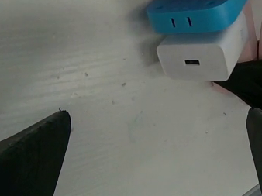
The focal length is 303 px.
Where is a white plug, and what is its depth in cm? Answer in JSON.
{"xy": [202, 49], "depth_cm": 20.9}
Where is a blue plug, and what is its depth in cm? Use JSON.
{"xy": [198, 7], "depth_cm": 19.7}
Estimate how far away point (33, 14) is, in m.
0.180
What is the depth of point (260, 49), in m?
0.277
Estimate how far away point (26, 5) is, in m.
0.177
